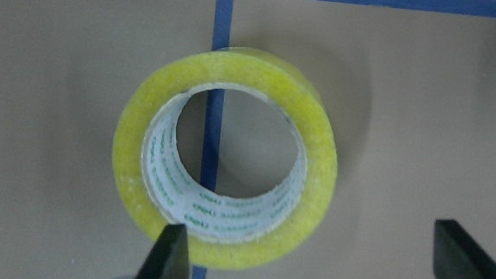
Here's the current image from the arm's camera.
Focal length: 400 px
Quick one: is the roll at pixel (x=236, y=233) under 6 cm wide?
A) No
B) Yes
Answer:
A
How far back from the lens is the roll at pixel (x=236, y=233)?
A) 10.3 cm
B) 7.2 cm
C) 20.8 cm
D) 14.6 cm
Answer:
C
